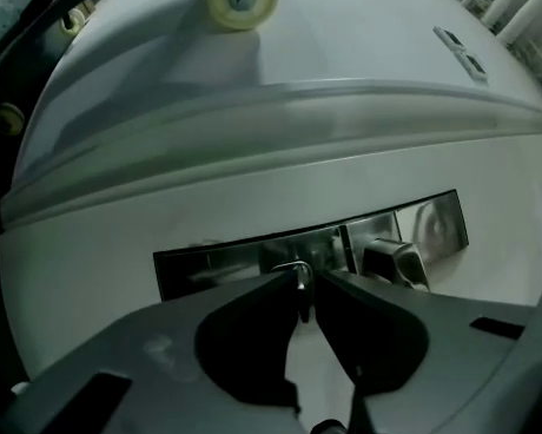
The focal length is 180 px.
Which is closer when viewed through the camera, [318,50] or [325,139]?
[325,139]

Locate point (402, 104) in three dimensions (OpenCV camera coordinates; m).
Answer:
(0.167, -0.142, 0.160)

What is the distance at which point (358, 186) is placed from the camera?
15.1 centimetres

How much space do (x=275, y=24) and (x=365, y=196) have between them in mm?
357

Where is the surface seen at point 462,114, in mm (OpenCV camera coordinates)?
(290, -146, 147)

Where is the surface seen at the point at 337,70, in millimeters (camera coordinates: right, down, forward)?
(92, -215, 194)

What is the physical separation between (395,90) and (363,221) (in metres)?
0.192

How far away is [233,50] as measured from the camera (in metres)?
0.217

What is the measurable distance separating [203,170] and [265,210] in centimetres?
8.0

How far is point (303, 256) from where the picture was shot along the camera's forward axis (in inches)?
5.58

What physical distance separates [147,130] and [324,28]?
1.128 ft

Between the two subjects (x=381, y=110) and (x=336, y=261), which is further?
(x=381, y=110)

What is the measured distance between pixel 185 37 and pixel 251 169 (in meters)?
0.346

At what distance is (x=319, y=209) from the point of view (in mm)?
151

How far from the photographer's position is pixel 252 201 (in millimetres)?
161

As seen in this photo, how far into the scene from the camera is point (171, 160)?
183 millimetres

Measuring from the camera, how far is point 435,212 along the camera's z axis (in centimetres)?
13.3

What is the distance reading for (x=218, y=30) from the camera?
0.228 metres

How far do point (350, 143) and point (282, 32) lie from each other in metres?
0.260

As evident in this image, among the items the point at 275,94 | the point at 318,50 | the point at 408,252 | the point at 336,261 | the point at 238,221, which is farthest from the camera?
the point at 318,50

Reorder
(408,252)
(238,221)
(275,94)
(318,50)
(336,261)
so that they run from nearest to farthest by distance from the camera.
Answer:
(408,252)
(336,261)
(238,221)
(275,94)
(318,50)

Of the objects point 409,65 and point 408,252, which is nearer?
point 408,252

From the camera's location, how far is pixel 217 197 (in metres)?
0.165
